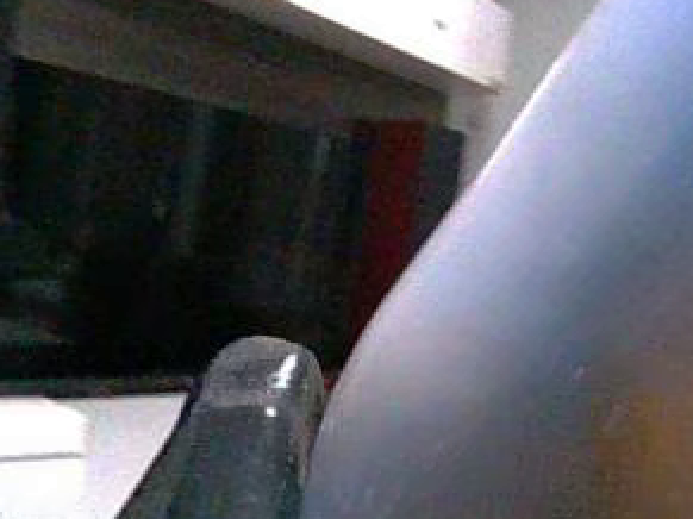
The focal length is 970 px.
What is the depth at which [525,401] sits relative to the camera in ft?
0.186

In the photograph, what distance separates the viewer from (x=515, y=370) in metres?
0.057

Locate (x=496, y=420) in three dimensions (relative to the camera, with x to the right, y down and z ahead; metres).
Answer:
(0.009, 0.010, 0.057)

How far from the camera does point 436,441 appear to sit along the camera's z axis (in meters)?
0.058

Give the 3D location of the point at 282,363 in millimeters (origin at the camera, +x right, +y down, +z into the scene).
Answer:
(-6, 9, 86)

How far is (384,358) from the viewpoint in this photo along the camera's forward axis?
0.063m

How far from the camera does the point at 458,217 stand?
6.5 cm

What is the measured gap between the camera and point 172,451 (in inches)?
2.85

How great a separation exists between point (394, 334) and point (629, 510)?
18 mm

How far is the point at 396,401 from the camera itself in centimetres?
6.0

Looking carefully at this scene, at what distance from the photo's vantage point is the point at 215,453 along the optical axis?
0.069 meters

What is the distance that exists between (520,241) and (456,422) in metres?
0.012

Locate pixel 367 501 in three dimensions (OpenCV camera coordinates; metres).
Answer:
(0.001, 0.015, 0.061)

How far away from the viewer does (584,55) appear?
0.063m
